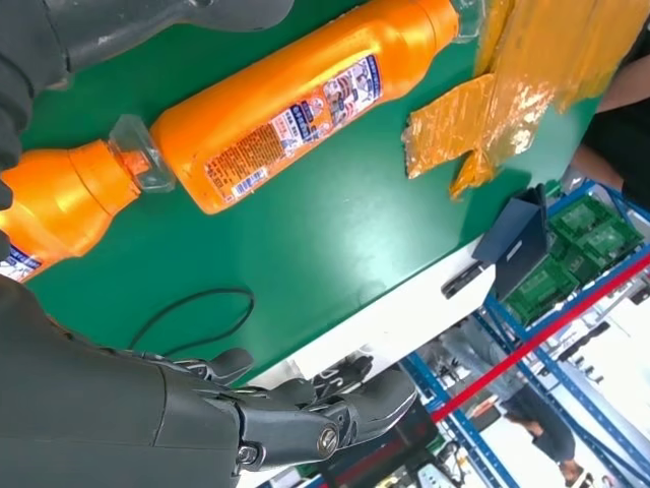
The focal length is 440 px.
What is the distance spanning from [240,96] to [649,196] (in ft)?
3.486

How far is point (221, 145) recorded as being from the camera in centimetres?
30.8

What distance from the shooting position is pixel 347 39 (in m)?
0.327

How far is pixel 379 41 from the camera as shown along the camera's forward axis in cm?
33.2

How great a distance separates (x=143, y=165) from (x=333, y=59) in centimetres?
15.8

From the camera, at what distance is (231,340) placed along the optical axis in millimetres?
565

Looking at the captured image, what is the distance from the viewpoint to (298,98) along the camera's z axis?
319 millimetres

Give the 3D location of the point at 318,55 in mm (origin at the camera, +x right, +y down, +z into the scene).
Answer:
(-5, -139, 323)

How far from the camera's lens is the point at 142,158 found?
0.306 metres

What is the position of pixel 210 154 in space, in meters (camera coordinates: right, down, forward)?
(-0.081, -0.063, 0.307)

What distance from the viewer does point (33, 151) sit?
0.284 metres

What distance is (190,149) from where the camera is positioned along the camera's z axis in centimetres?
30.5

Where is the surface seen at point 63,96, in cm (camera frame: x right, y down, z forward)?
(-16.8, -9.5, 27.7)

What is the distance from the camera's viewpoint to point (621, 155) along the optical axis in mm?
1004
